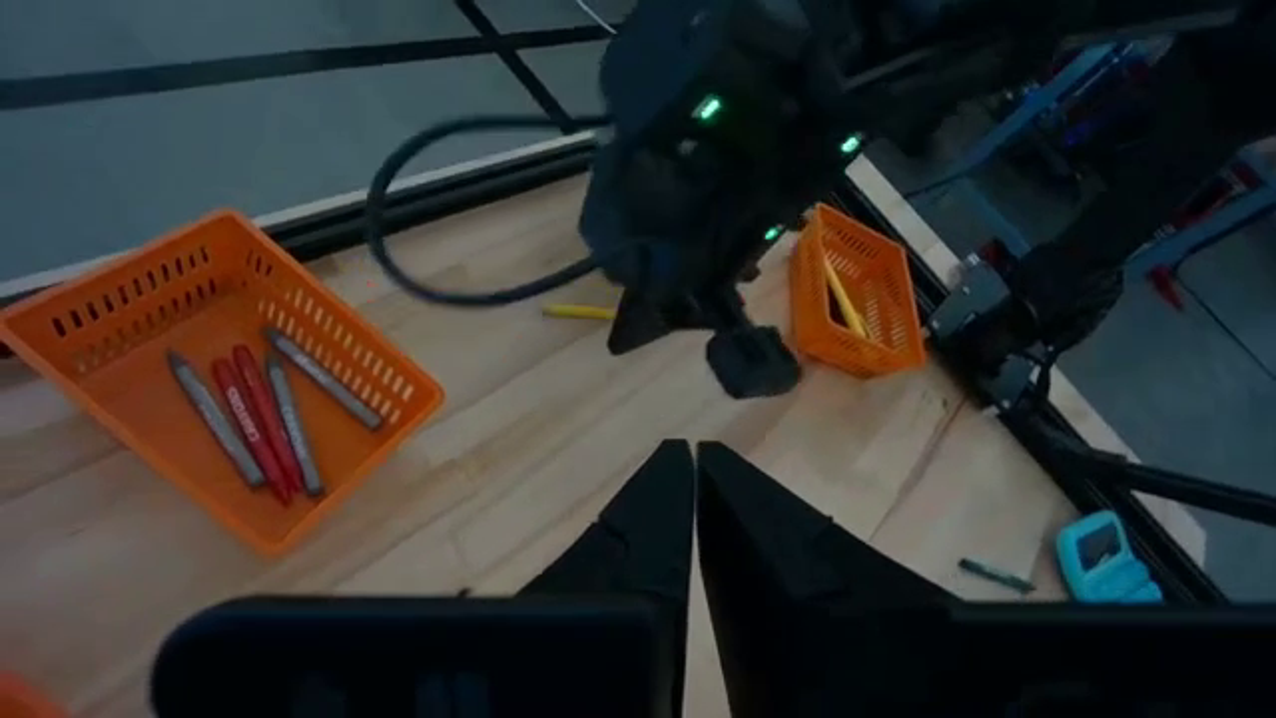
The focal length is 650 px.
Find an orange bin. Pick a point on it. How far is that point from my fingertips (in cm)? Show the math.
Where the fingertips would meet: at (701, 477), depth ≈ 11.0 cm
Orange bin: at (866, 258), depth ≈ 65.9 cm
Forward = object depth - fingertip depth = 65.9 - 11.0 = 54.9 cm
Right of the fingertips ≈ 21.9 cm
Down from the fingertips ≈ -12.8 cm
Straight-line distance = √(forward² + right² + down²) = √(54.9² + 21.9² + (-12.8)²) = 60.5 cm
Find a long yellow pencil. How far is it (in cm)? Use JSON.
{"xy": [830, 276], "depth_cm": 61.9}
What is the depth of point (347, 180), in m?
1.459
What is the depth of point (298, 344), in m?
0.365
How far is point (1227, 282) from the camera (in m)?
4.146
